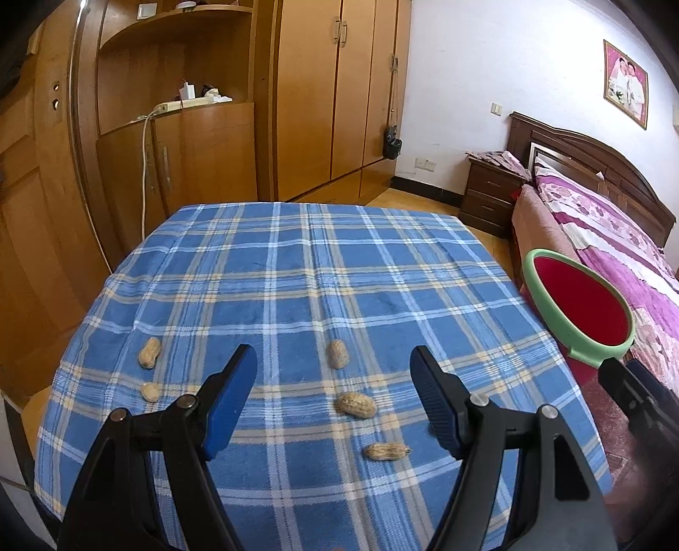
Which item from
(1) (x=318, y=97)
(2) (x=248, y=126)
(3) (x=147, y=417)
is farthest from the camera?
(1) (x=318, y=97)

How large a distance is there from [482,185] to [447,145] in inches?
20.52

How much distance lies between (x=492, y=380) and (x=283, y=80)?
956mm

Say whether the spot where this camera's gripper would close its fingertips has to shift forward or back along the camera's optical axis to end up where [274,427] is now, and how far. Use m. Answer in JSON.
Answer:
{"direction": "forward", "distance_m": 0.033}

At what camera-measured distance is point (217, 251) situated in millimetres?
332

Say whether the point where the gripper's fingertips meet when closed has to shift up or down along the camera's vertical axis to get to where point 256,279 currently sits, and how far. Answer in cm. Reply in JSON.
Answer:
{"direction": "up", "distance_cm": 3.6}

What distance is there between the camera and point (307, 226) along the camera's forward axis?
0.40 metres

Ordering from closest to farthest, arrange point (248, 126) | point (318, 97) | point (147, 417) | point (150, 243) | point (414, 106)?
point (147, 417), point (150, 243), point (248, 126), point (318, 97), point (414, 106)

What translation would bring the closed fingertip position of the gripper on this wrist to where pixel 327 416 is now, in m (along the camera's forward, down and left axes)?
(0.044, 0.066, 0.006)

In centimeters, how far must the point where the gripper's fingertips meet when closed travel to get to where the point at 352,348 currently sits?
10.0

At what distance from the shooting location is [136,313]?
0.23 m

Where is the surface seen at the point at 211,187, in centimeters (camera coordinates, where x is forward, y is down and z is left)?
(73.7, -30.2, 40.4)

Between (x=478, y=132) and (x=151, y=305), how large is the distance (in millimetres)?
2291

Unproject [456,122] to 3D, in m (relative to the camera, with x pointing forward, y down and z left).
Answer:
(1.669, -1.285, -0.975)

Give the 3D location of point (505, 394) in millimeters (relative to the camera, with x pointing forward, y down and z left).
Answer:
(186, 105, -156)

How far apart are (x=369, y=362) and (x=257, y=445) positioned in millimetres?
116

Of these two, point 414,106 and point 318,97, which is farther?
point 414,106

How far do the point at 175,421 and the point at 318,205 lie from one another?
44.7cm

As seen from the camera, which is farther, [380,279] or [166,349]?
[380,279]

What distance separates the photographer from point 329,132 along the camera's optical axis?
104.3 cm

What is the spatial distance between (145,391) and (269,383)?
0.11 meters

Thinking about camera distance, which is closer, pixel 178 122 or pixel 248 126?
pixel 178 122

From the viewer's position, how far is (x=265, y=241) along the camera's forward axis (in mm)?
358

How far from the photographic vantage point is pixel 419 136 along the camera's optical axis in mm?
1887

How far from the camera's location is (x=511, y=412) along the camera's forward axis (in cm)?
6.4

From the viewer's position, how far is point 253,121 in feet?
2.42

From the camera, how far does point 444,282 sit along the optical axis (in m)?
0.31
